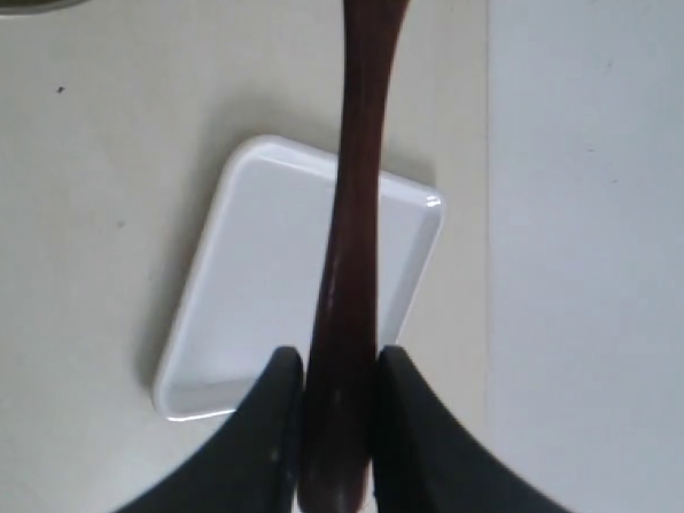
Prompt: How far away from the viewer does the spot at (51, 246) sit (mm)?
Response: Roughly 278 millimetres from the viewpoint.

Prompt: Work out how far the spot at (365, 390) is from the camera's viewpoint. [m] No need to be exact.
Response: Estimated at 0.10 metres.

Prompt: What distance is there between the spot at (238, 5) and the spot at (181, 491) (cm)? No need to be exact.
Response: I'd say 29 centimetres.

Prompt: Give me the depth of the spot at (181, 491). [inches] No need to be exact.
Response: The spot at (181, 491) sits about 3 inches away.

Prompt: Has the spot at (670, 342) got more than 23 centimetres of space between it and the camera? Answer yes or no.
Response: yes

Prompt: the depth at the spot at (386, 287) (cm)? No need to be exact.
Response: Roughly 51 centimetres.

